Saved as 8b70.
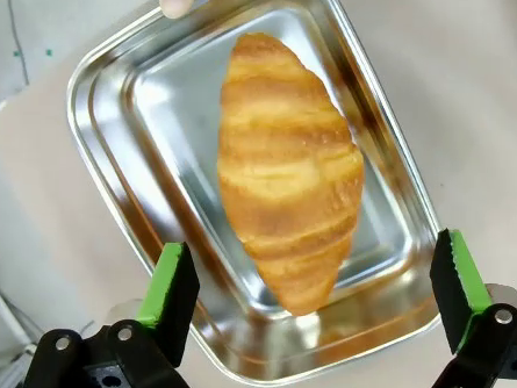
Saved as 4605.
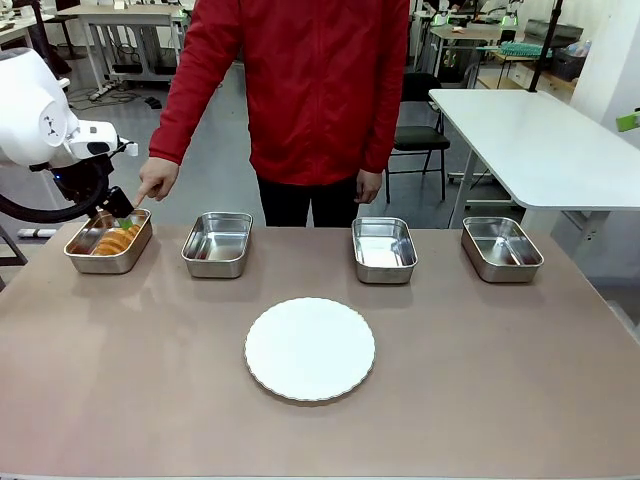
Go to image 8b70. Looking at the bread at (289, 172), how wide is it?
66 millimeters.

